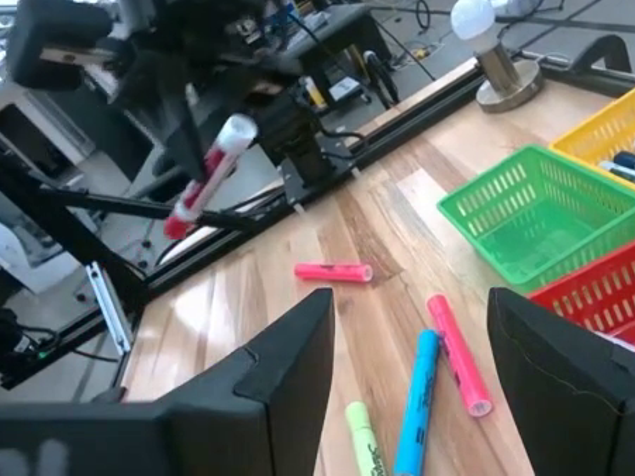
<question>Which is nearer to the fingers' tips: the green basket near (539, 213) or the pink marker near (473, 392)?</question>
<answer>the pink marker</answer>
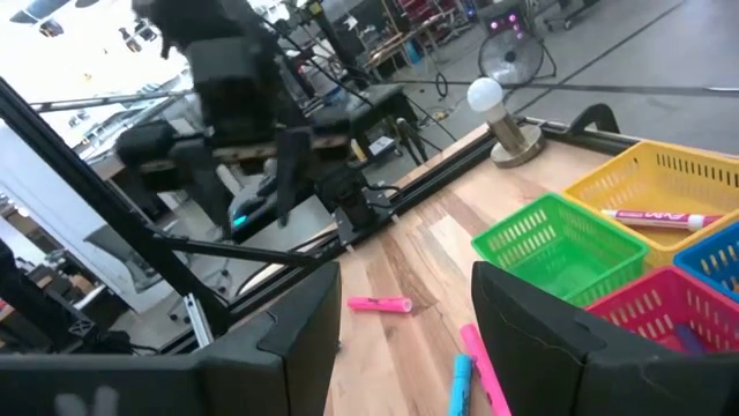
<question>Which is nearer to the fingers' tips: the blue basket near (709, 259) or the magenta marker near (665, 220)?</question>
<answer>the blue basket</answer>
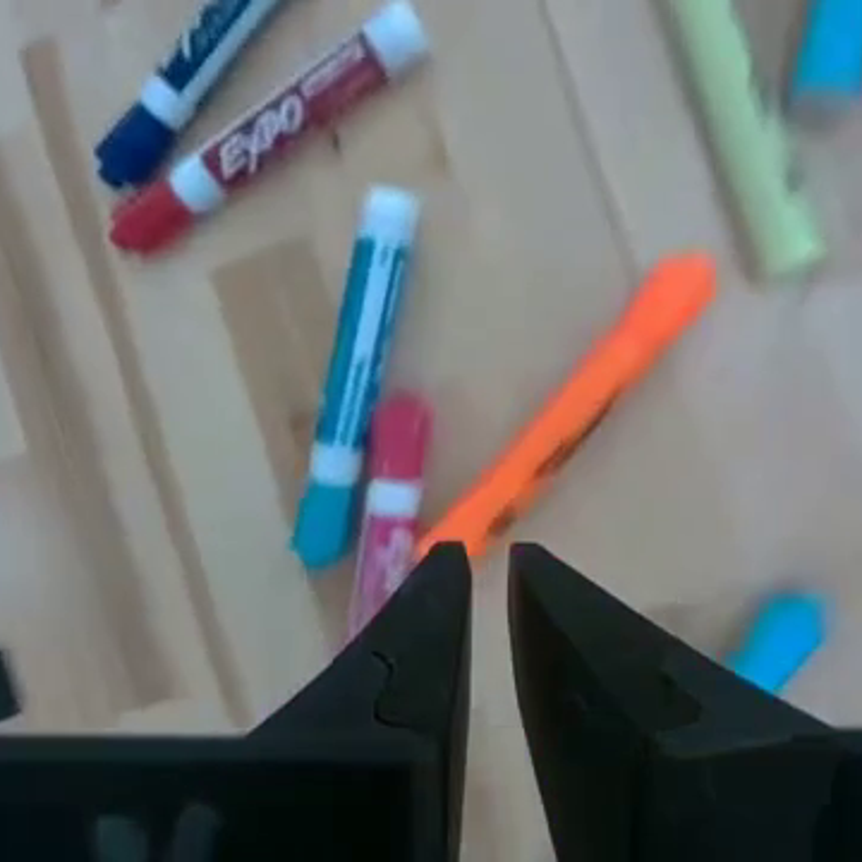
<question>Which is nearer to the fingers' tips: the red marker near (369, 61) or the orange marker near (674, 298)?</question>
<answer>the orange marker</answer>
